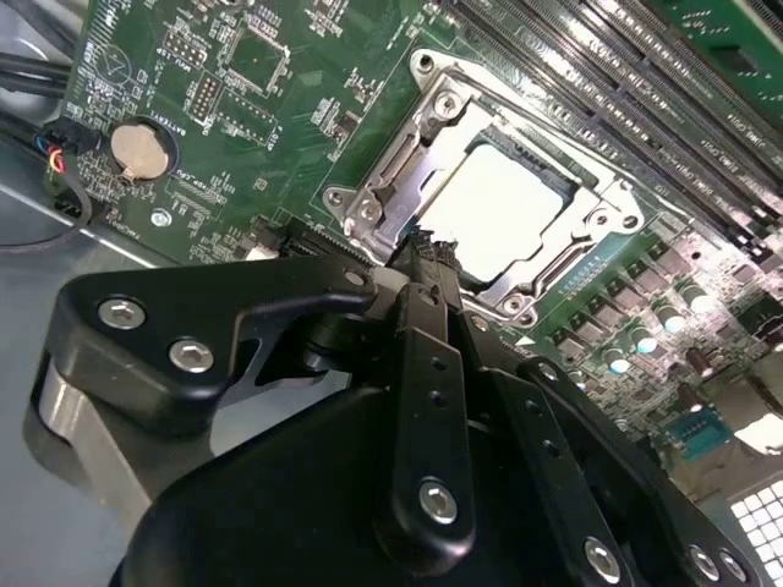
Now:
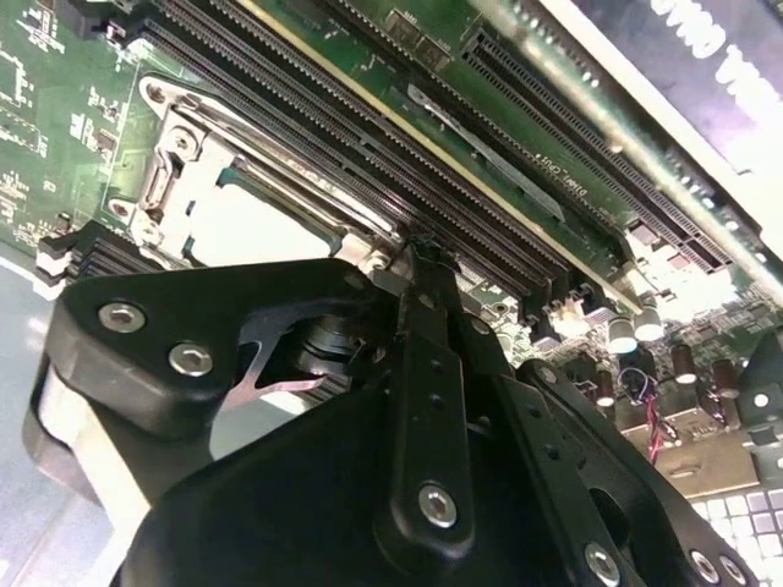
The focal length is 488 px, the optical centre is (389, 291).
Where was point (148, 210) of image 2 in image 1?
[377, 191]
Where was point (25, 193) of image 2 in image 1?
[227, 197]
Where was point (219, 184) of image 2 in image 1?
[468, 148]
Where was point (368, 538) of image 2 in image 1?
on the gripper
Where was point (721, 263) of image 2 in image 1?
out of view
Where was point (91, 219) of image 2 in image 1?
[293, 217]
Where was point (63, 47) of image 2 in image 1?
[341, 30]
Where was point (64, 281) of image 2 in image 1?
hidden
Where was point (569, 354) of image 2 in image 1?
[753, 296]
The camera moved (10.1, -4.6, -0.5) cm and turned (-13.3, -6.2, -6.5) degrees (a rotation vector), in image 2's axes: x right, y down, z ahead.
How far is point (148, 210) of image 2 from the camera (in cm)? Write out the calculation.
In image 1: (377, 191)
Lens distortion: small
Corrected for the turn = (377, 191) rotated by (13.3, 6.2, 6.5) degrees = (450, 66)
Parallax in x = 450 - 148 = 302 px
Pixels from centre = 450 - 389 = 61 px
Depth = (focal length * move right - pixels from centre * move ahead) / parallax = (488 * 10.1 - 61 * (-0.5)) / 302 = (4928.8 - (-30.5)) / 302 = 4959.3 / 302 = 16.4 cm
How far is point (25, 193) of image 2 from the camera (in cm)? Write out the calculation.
In image 1: (227, 197)
Lens distortion: small
Corrected for the turn = (227, 197) rotated by (13.3, 6.2, 6.5) degrees = (292, 60)
Parallax in x = 292 - 25 = 267 px
Pixels from centre = 292 - 389 = -97 px
Depth = (focal length * move right - pixels from centre * move ahead) / parallax = (488 * 10.1 - (-97) * (-0.5)) / 267 = (4928.8 - 48.5) / 267 = 4880.3 / 267 = 18.3 cm
